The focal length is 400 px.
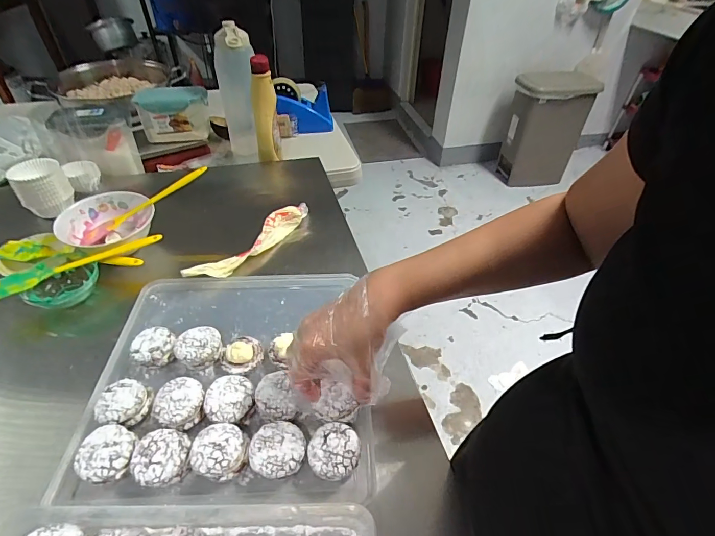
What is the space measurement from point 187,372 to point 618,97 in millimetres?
2603

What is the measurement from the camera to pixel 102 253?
1.796 feet

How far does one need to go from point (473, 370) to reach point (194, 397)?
1147 mm

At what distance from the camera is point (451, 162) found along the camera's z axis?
7.664ft

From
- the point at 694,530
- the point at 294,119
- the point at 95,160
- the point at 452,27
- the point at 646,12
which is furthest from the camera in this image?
the point at 646,12

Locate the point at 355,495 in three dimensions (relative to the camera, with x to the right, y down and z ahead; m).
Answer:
(-0.002, 0.206, 0.362)

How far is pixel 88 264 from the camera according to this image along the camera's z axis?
1.787 feet

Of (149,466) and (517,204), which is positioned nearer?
(149,466)

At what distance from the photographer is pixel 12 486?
52.6cm

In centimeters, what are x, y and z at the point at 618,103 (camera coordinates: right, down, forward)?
(146.6, -92.4, 225.3)

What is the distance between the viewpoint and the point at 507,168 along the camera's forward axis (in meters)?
2.24

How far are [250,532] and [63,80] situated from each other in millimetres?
1311

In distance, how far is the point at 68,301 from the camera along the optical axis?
0.52 metres

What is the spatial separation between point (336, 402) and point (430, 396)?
0.98 metres

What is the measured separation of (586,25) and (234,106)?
182.3cm

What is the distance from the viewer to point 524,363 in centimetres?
138.7

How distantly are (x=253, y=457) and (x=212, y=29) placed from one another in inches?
105.52

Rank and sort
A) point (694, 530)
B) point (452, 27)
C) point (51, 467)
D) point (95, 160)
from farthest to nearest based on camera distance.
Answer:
point (452, 27)
point (95, 160)
point (51, 467)
point (694, 530)

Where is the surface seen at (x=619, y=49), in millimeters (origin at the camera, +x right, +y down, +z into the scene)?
(1288, -1075, 1972)

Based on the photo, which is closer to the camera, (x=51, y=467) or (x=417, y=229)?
(x=51, y=467)

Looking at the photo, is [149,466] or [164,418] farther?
[164,418]

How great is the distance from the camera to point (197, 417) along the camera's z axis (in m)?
0.41

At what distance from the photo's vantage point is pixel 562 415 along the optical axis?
0.36 m
